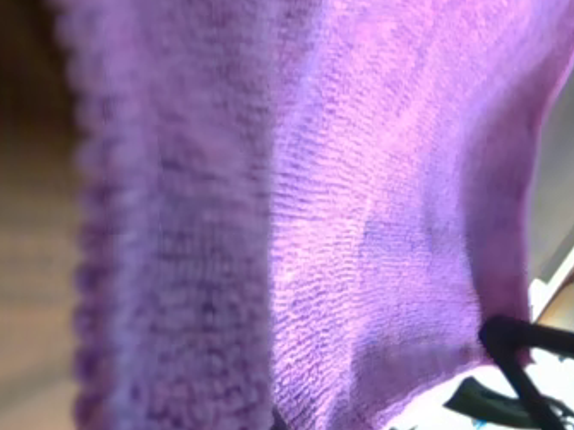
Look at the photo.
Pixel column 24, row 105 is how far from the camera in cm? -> 8.9 cm
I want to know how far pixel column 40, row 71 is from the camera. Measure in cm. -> 8.8 cm
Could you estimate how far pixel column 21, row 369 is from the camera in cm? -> 12.4 cm
